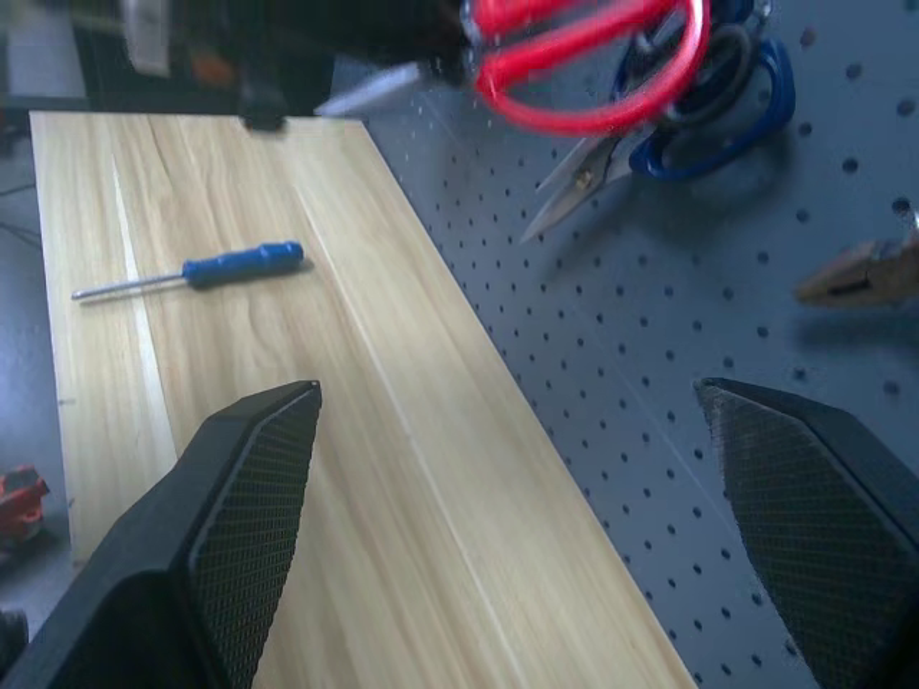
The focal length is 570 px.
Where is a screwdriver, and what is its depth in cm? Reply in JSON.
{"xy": [269, 259], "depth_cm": 41.9}
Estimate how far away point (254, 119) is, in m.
0.186
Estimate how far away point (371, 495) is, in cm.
33.3
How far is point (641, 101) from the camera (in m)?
0.209
